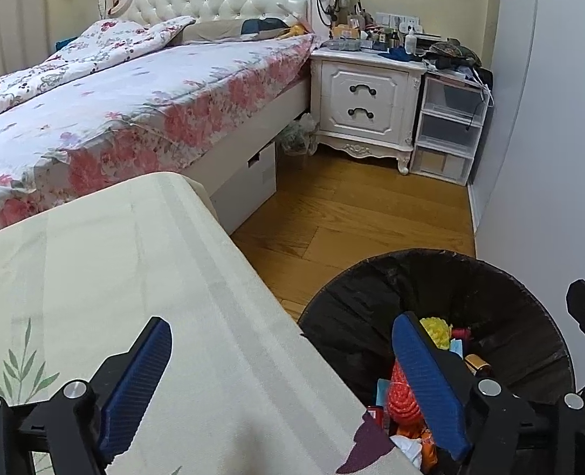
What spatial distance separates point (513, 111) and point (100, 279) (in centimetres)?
126.3

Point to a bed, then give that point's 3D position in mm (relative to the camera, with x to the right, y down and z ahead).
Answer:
(104, 110), at (-408, -278, 599)

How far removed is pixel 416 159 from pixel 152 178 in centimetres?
149.4

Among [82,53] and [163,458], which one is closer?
[163,458]

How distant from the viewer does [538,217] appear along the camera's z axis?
0.64 meters

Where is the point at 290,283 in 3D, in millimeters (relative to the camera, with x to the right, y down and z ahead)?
(-6, 145, 1046)

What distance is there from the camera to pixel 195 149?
0.82 metres

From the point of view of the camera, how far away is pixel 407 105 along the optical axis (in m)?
1.37

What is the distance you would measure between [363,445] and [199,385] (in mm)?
87

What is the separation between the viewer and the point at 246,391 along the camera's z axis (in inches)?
5.99

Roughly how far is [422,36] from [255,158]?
1082 millimetres

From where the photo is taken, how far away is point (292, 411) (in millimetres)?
144

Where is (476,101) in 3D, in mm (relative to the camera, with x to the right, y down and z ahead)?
(853, -620, 1259)

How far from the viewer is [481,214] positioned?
120.3 centimetres

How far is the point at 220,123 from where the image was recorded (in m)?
0.89

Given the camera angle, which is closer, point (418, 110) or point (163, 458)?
point (163, 458)

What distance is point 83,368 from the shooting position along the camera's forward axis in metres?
0.15

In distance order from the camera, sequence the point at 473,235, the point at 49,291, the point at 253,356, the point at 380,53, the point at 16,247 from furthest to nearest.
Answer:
the point at 380,53, the point at 473,235, the point at 16,247, the point at 49,291, the point at 253,356

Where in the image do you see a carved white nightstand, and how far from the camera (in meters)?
(365,104), 1.435 meters

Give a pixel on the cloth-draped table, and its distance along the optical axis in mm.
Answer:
[71, 304], 188 mm
